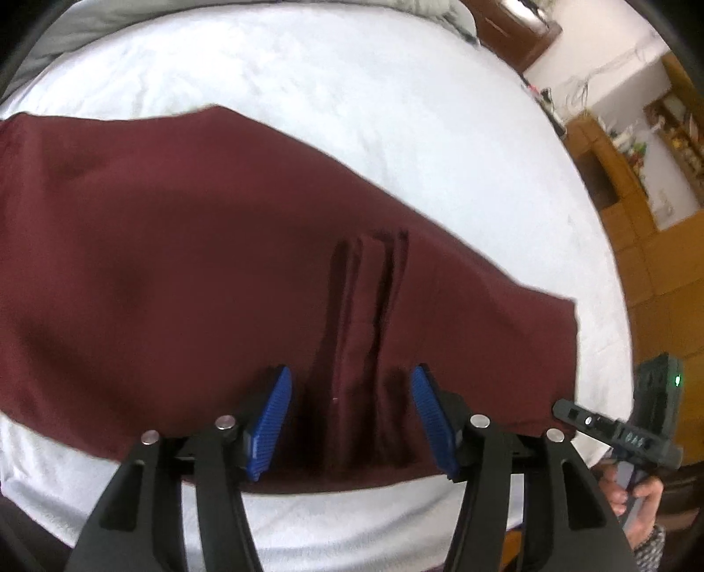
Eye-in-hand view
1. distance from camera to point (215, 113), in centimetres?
Approximately 14 cm.
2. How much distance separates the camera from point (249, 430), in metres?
Approximately 0.07 m.
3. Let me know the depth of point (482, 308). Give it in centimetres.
Approximately 17 cm.
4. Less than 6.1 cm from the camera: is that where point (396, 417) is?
Nope.
